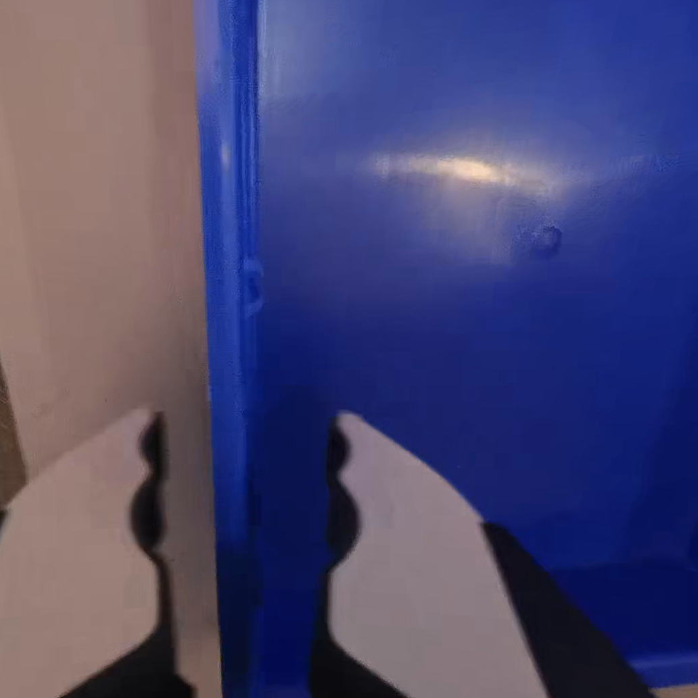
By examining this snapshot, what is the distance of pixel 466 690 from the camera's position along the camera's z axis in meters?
0.062

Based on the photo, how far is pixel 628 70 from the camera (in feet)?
0.621

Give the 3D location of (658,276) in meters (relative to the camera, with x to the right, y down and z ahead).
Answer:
(0.097, -0.019, 0.209)

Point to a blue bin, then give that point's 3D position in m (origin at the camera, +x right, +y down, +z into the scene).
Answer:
[513, 301], at (0.051, -0.012, 0.197)

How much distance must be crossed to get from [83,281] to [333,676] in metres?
0.139

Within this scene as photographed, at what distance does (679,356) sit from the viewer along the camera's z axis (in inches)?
8.58

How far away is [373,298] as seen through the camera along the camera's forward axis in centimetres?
18.4

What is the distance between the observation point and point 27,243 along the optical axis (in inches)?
6.10

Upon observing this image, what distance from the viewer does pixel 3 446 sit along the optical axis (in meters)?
0.869

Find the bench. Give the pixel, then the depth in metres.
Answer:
(77, 161), 0.154 metres

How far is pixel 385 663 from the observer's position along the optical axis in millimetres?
64

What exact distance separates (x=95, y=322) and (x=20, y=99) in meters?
0.060

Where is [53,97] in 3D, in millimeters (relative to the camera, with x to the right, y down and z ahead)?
(-80, -66, 150)

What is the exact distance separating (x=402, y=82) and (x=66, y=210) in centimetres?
10.0

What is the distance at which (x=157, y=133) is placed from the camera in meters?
0.158
